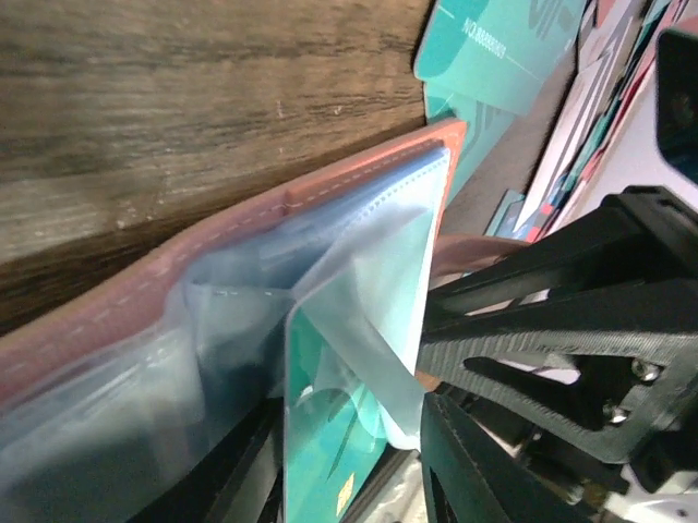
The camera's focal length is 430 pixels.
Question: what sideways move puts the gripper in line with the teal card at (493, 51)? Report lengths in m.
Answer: 0.033 m right

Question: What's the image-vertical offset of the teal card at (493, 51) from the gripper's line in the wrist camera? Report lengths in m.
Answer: 0.075 m up

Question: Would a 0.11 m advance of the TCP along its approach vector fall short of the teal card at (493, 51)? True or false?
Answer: false

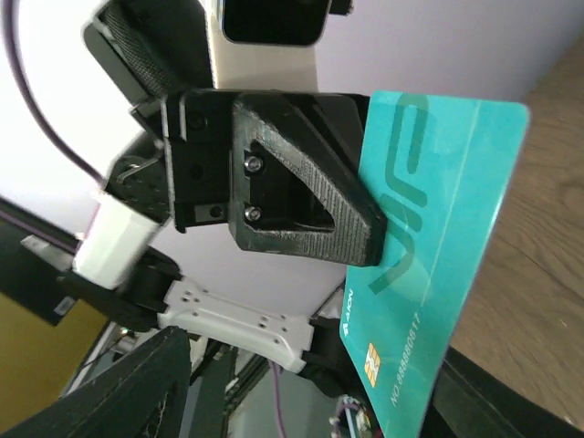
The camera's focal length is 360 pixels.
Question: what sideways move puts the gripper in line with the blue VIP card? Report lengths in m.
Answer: 0.030 m right

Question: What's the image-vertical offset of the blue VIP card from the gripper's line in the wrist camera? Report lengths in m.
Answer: 0.051 m up

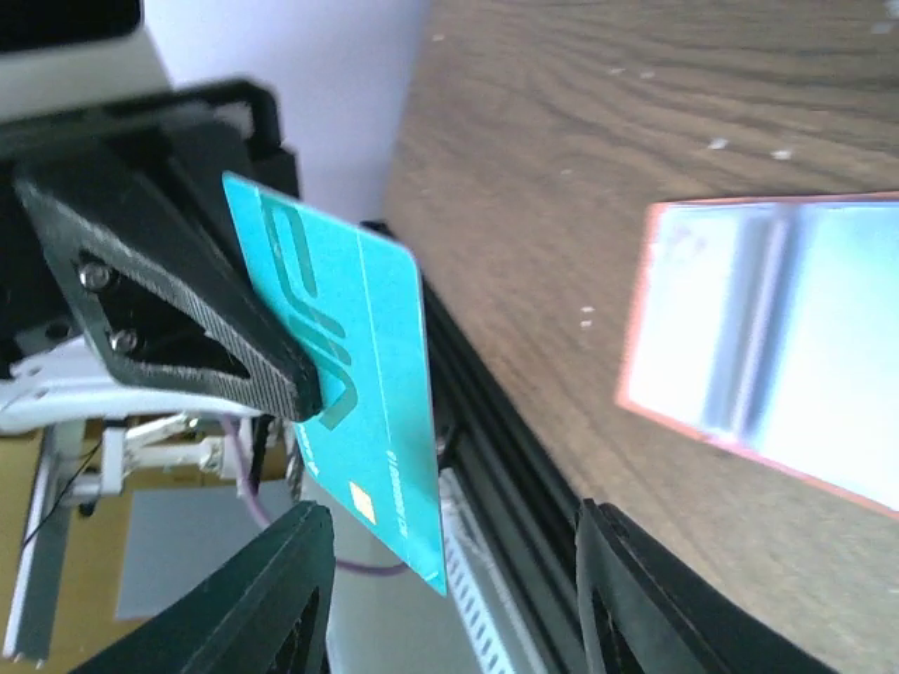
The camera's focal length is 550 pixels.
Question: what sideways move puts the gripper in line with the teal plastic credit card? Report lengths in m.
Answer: 0.019 m left

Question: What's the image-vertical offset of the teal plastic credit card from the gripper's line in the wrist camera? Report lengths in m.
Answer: 0.041 m up

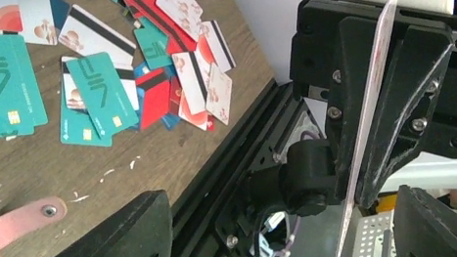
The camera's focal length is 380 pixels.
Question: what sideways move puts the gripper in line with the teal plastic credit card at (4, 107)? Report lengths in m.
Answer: 0.232 m left

